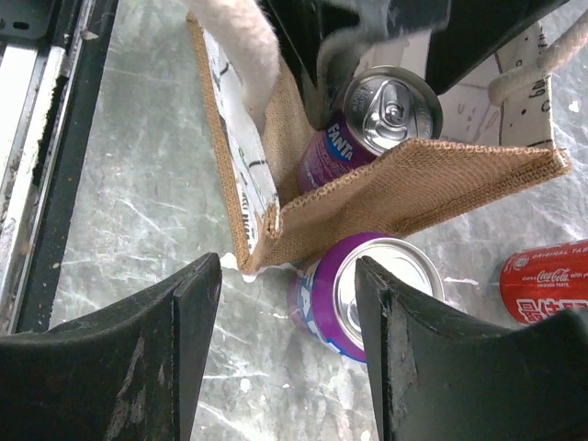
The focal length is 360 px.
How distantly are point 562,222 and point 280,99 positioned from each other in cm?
27.6

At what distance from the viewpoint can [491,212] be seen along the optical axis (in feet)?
1.03

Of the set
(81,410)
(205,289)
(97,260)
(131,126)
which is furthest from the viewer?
(131,126)

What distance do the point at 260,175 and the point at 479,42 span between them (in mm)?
130

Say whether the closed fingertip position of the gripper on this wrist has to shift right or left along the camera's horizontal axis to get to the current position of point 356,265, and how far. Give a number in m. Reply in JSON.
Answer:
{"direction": "right", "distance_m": 0.025}

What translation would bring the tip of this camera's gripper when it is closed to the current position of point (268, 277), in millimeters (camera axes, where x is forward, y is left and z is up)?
(120, 21, -28)

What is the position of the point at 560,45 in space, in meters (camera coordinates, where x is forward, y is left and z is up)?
(0.145, -0.105, 0.070)

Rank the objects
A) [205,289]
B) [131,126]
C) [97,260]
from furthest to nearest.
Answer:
[131,126], [97,260], [205,289]

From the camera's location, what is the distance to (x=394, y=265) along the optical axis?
0.17 meters

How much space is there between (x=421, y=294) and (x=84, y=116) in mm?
285

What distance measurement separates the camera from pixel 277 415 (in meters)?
0.25

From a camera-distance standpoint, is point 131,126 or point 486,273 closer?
point 131,126

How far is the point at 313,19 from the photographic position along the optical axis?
12.6 centimetres

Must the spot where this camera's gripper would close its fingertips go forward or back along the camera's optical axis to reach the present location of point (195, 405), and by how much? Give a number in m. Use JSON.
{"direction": "back", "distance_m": 0.038}

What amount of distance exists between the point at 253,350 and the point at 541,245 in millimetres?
263

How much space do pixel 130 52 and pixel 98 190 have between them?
11.7 centimetres

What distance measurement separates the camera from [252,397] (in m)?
0.25

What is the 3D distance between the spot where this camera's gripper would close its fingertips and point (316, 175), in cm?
8.4

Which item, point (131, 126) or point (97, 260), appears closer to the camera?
point (97, 260)

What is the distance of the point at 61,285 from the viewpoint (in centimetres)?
24.4

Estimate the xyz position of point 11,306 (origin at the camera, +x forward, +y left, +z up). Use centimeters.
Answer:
(24.2, 19.6, -6.0)

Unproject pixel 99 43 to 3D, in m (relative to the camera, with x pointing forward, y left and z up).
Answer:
(0.292, 0.165, 0.143)

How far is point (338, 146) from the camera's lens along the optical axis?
0.614 feet

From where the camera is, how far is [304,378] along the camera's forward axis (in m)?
0.26

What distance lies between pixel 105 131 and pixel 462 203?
0.842 feet

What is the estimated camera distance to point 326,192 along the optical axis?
126 mm

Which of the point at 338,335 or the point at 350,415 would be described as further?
the point at 350,415
